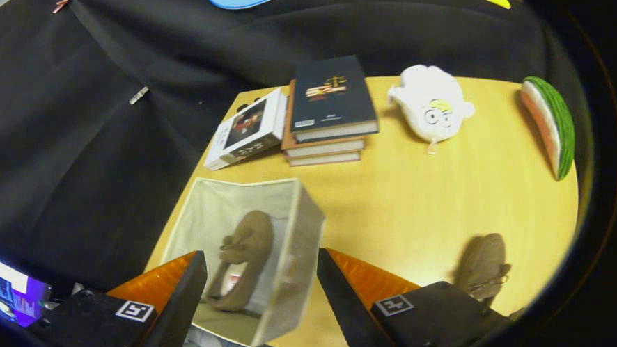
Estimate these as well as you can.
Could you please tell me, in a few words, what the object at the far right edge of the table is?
A toy watermelon slice

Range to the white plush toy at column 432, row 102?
15.1 in

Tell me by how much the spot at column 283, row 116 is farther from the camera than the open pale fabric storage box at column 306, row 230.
7.4 in

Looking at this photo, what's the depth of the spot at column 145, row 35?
22.5 in

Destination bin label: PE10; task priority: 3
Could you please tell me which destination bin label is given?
The destination bin label is PE10.

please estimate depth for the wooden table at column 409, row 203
15.6 in

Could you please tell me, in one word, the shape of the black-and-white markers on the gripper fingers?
Square

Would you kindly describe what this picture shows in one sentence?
A two-fingered gripper is held over a light wooden table with a pale open box holding a brown shoe, another brown shoe, some books and a couple of toys.

